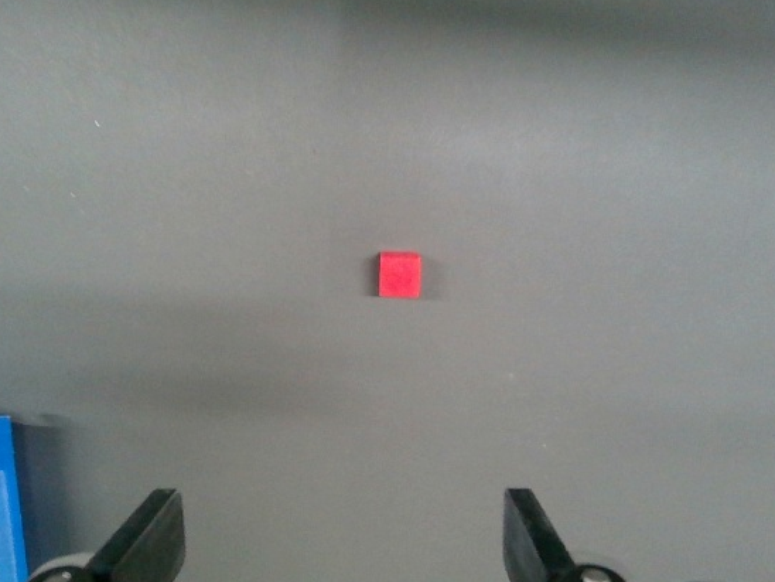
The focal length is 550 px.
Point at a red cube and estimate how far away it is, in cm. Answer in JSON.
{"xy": [400, 266], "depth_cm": 49.8}
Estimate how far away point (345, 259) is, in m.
0.522
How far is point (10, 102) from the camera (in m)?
0.487
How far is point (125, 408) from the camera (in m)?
0.556
